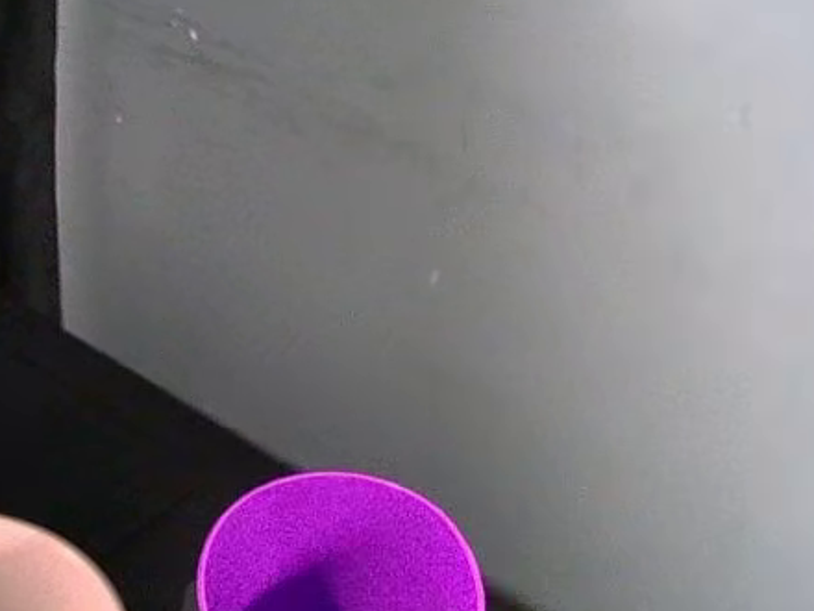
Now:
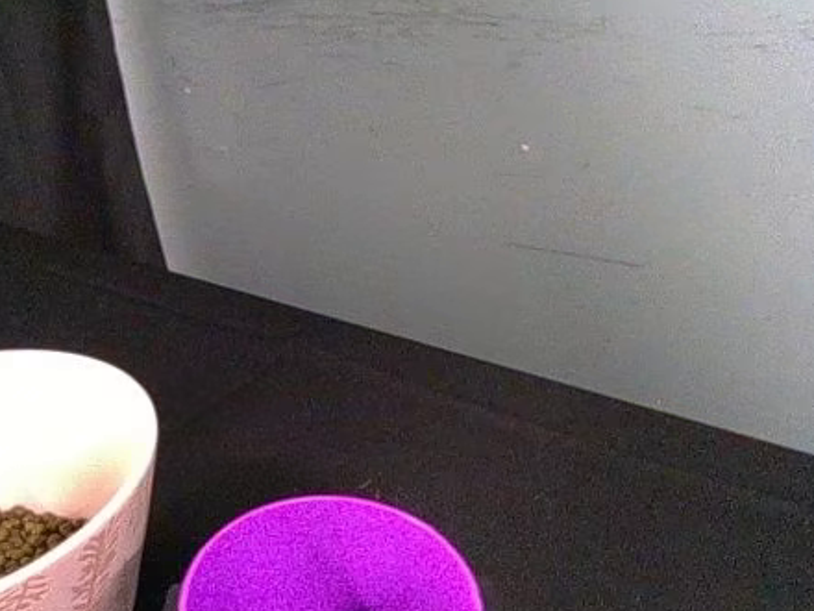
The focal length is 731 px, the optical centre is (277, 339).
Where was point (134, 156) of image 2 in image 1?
[51, 176]
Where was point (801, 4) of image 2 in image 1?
[684, 236]
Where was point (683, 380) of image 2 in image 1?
[522, 509]
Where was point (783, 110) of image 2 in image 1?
[652, 314]
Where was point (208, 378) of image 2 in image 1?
[128, 498]
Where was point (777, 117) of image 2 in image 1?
[646, 318]
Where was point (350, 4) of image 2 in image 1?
[304, 98]
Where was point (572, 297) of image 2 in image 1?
[445, 416]
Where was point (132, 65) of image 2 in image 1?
[64, 77]
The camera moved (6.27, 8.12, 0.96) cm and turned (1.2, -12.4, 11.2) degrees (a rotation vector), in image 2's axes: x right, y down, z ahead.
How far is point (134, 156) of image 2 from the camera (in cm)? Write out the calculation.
In image 1: (51, 176)
Lens distortion: small
With the camera's turn undone = (51, 176) rotated by (-1.2, 12.4, -11.2) degrees = (191, 229)
Parallax in y = 229 - 156 = 73 px
Pixels from centre = 229 - 339 = -110 px
Depth = (focal length * move down - pixels from centre * move ahead) / parallax = (731 * 8.12 - (-110) * 0.96) / 73 = (5935.72 - (-105.6)) / 73 = 6041.32 / 73 = 82.8 cm
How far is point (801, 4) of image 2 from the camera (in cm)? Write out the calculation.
In image 1: (684, 236)
Lens distortion: small
With the camera's turn undone = (684, 236) rotated by (-1.2, 12.4, -11.2) degrees = (887, 130)
Parallax in y = 130 - 4 = 126 px
Pixels from centre = 130 - 339 = -209 px
Depth = (focal length * move down - pixels from centre * move ahead) / parallax = (731 * 8.12 - (-209) * 0.96) / 126 = (5935.72 - (-200.64)) / 126 = 6136.36 / 126 = 48.7 cm
